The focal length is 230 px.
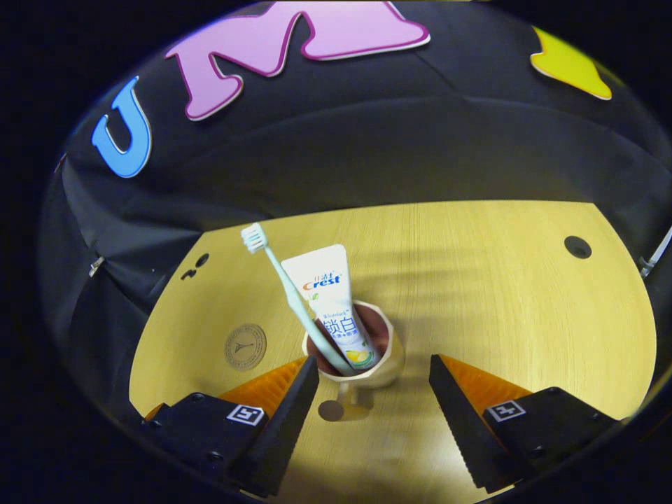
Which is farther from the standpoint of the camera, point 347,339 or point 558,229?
point 558,229

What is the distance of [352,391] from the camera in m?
0.150

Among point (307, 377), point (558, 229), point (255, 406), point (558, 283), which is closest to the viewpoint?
point (255, 406)

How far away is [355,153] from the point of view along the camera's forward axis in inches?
12.50

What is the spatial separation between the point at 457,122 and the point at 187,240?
0.880 m

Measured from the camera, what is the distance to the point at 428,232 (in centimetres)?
34.6

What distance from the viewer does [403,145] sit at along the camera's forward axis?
11.21 inches

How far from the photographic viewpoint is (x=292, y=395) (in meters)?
0.088

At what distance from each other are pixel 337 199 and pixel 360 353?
13.43 inches

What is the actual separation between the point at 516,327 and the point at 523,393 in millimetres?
178

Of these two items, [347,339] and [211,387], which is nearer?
[347,339]

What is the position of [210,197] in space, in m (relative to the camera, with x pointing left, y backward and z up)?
(0.320, -0.488, 0.155)

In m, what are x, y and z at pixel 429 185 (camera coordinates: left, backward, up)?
(-0.158, -0.350, 0.132)

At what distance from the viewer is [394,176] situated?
0.350m

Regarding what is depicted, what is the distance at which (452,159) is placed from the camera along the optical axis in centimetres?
28.2

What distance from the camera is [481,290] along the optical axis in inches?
9.37

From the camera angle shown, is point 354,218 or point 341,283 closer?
point 341,283

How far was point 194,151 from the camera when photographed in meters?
0.337

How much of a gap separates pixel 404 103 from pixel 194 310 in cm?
58.8

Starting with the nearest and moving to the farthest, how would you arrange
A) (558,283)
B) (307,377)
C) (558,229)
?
(307,377), (558,283), (558,229)

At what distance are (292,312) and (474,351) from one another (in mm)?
259

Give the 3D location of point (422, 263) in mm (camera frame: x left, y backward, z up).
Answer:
(-124, -307, -19)

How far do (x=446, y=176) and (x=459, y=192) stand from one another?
5.2cm
